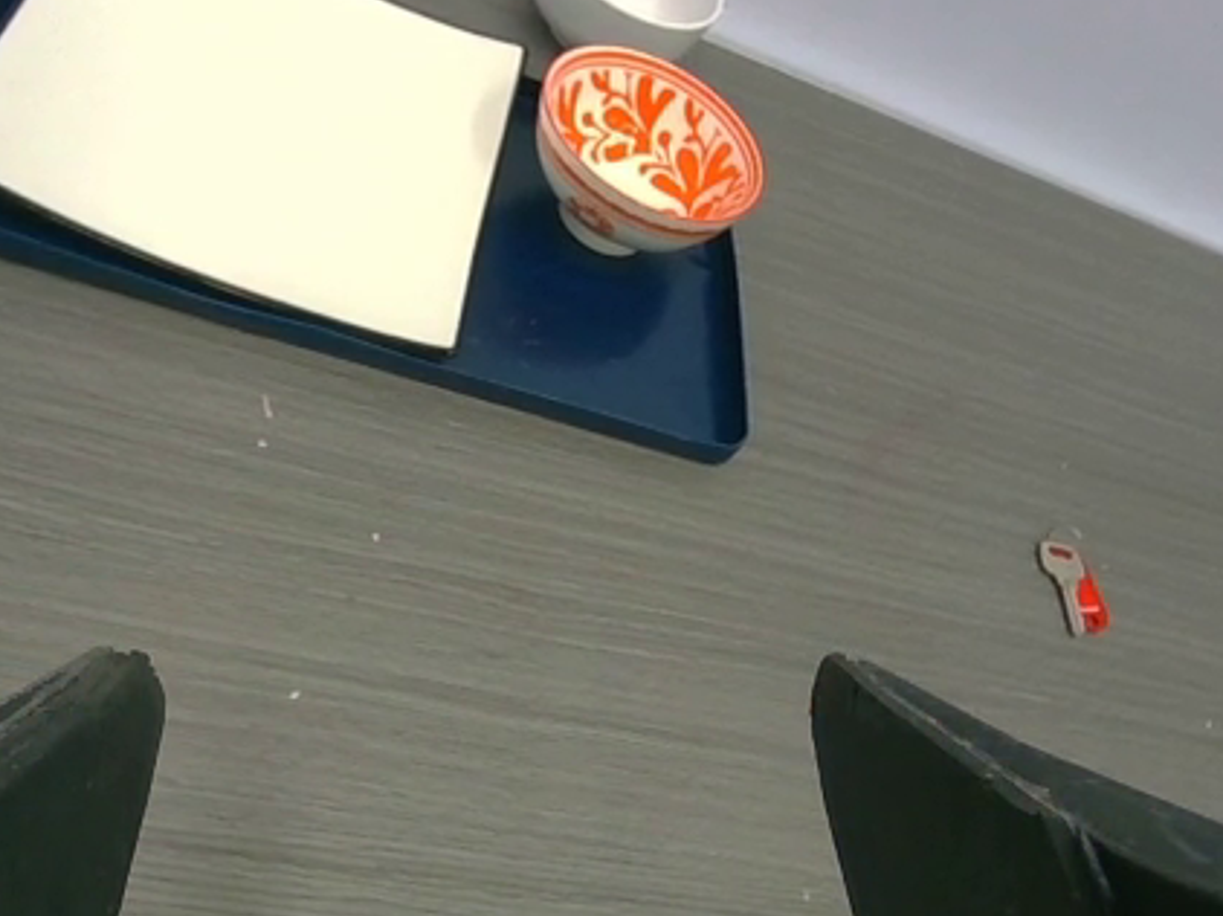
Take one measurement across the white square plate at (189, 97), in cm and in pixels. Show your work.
Actual span ≈ 20.6 cm
Edge pixels: (21, 5), (479, 223)
Span in pixels = √((479 − 21)² + (223 − 5)²) = 507 px
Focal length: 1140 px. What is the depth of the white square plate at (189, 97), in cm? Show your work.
Depth = focal length × actual span / span in pixels = 1140 × 20.6 / 507 = 46.3 cm
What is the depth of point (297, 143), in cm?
48.6
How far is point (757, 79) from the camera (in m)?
0.70
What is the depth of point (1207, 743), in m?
0.55
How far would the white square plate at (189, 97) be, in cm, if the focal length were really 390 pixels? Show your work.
Depth = focal length × actual span / span in pixels = 390 × 20.6 / 507 = 15.8 cm
